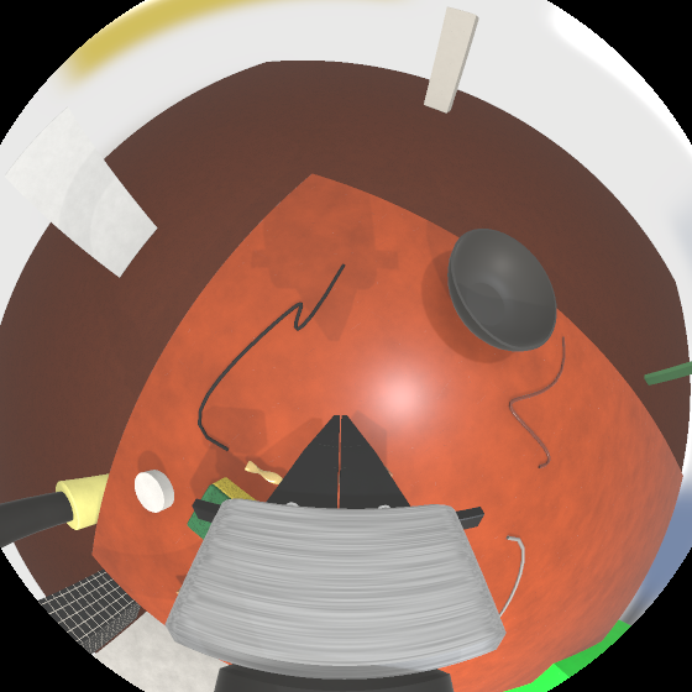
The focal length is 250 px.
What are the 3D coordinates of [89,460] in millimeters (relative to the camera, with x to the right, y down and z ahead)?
(-1419, 633, 739)

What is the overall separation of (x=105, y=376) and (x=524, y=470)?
1617 mm

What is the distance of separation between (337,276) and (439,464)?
0.24 m

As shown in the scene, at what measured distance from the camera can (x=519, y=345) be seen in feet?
0.76

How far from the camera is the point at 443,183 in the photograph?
122.2 centimetres

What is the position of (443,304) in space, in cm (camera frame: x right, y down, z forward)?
(11.5, -4.9, 27.6)

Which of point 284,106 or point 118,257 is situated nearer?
point 118,257

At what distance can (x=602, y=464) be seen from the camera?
0.22 meters

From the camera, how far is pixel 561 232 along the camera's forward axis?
1204 millimetres

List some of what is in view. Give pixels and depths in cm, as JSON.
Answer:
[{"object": "cylinder", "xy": [153, 491], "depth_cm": 18.9}, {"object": "bowl", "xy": [501, 291], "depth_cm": 28.0}]

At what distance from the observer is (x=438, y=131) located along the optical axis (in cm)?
143.7

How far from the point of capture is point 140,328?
94.0 cm

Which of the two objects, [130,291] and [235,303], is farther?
[130,291]

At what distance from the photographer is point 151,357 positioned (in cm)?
90.5

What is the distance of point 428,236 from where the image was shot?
0.992 ft

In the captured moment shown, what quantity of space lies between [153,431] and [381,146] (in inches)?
74.21

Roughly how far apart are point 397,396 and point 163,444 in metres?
0.28

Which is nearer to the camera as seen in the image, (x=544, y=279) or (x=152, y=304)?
(x=544, y=279)
